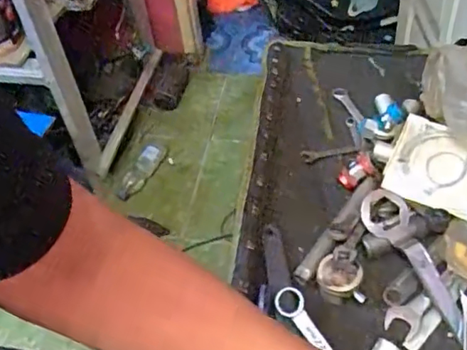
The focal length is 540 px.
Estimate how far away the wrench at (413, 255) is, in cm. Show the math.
Opposite edges: (364, 198), (462, 319)
Actual size across the view ≈ 18.8 cm
Apparent size = √((462 − 364)² + (319 − 198)²) = 156 px
Depth = focal length × actual size / apparent size = 540 × 18.8 / 156 = 65.1 cm
